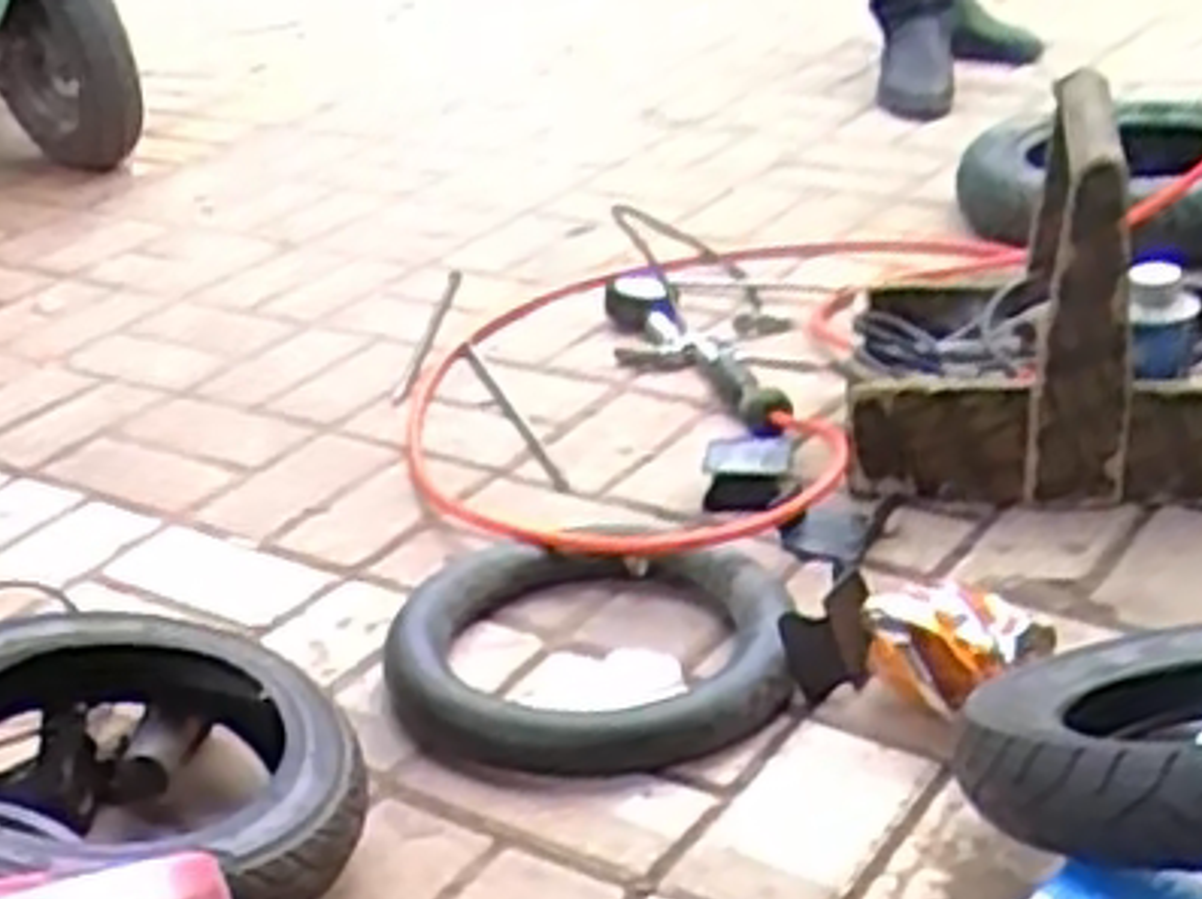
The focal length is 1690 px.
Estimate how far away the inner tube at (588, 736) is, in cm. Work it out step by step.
Endpoints: (383, 661), (790, 671)
Physical size: about 28.1 cm
Size in pixels = sqrt((790 - 383)^2 + (671 - 661)^2) = 407 px
Depth = focal length * physical size / size in pixels = 1690 * 28.1 / 407 = 116.7 cm
